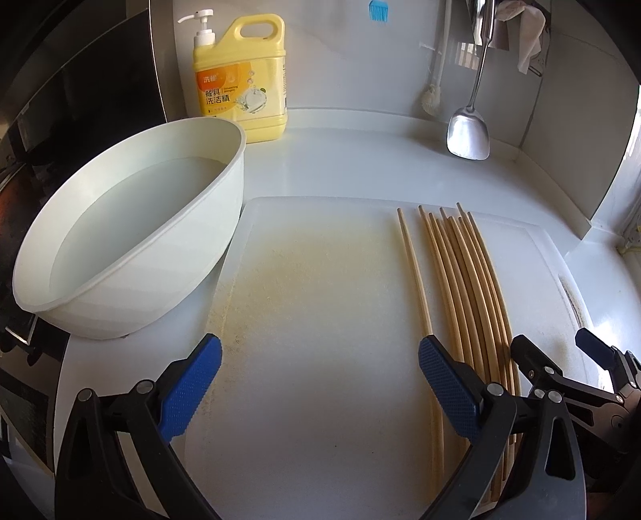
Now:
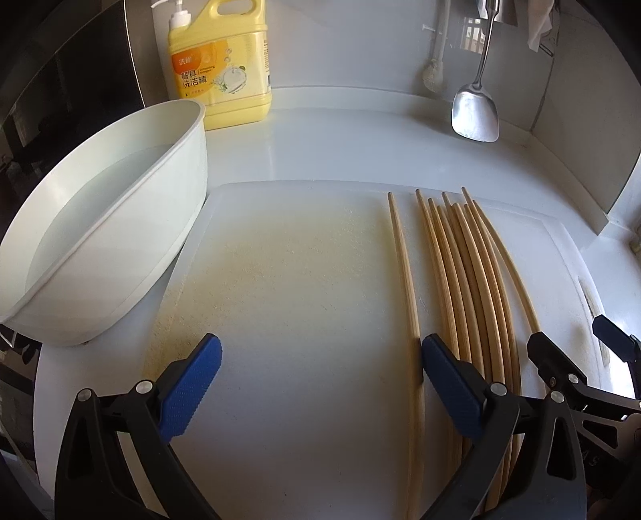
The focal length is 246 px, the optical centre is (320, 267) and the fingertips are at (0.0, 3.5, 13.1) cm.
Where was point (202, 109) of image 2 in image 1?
[242, 131]
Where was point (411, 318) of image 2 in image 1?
[425, 321]
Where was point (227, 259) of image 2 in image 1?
[273, 260]
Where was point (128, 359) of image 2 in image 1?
[179, 346]
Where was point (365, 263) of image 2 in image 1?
[385, 267]
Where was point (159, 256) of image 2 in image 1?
[211, 256]
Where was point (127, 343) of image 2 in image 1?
[176, 333]
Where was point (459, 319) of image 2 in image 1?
[460, 324]
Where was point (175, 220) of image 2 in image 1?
[226, 225]
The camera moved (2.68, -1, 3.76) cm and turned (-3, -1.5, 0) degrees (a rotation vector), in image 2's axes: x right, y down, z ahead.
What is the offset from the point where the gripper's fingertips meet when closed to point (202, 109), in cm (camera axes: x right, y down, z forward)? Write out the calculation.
Same point in image 1: (242, 131)
Lens distortion: too large to triangulate
Depth: about 14.7 cm
Right of the camera: about -9.2 cm
Down from the camera: about -12.4 cm
From the fingertips = (right, down, depth) - fingertips = (-9.2, -12.4, 14.7) - (0.0, 3.5, 13.1) = (-9.2, -15.9, 1.6) cm
Would the fingertips close on that exact spot? no
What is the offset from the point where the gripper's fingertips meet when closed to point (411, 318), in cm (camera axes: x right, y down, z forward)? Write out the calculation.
Same point in image 1: (425, 321)
Lens distortion: small
Without the rotation = (425, 321) rotated by (3, 1.5, 0) degrees = (432, 308)
Disparity in x = 432 - 411 = 21 px
Pixels from centre = 432 - 320 = 112 px
Depth = (focal length * move right - pixels from centre * move ahead) / disparity = (246 * 2.68 - 112 * 3.76) / 21 = (659.28 - 421.12) / 21 = 238.16 / 21 = 11.3 cm
Right of the camera: about 4.5 cm
Down from the camera: about 2.5 cm
From the fingertips = (right, down, depth) - fingertips = (4.5, 2.5, 11.3) - (0.0, 3.5, 13.1) = (4.5, -1.0, -1.8) cm
Would the fingertips close on that exact spot? maybe
